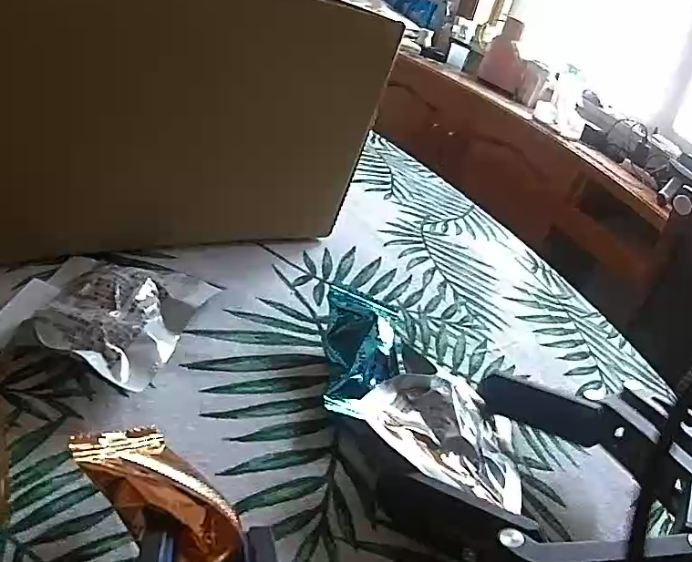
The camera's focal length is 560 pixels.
- what depth is the cardboard box near (8, 124) at
(in centimetres)
- 16.1 centimeters
